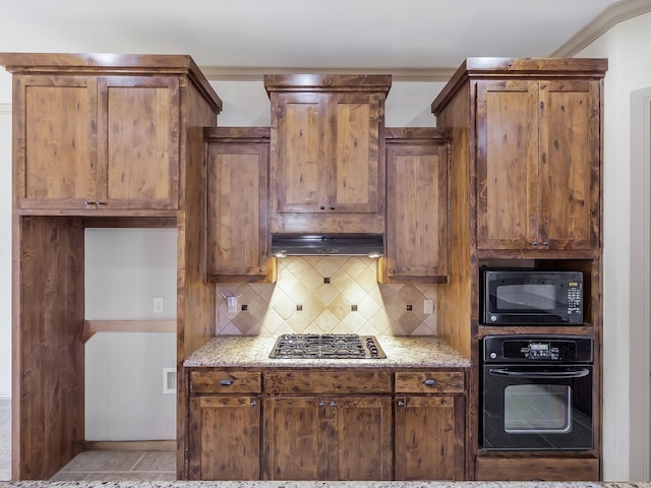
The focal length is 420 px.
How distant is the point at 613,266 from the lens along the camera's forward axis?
231 cm

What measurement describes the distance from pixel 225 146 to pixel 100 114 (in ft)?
2.40

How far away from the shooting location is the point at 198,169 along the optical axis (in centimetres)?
263

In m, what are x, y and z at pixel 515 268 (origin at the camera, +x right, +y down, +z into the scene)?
(1.11, 0.15, 2.45)

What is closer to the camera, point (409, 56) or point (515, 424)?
point (515, 424)

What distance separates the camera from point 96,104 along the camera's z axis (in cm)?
235

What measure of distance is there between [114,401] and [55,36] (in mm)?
2532

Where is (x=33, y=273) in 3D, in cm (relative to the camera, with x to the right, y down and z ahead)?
(-170, 17, 244)

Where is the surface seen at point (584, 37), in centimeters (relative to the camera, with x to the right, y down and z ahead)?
(158, -127, 257)

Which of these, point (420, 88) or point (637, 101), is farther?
point (420, 88)

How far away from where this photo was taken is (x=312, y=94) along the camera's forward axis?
2611 mm

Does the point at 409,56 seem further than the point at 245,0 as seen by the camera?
Yes

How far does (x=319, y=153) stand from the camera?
2.62 metres

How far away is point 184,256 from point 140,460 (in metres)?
1.63

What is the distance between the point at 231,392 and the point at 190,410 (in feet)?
0.82

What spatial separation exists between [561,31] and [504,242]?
4.62 ft

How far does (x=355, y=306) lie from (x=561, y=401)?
1.40 m

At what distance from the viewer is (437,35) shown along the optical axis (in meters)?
2.65

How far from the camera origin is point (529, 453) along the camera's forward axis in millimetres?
2338

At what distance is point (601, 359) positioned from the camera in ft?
7.70

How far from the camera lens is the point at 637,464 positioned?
2252 mm
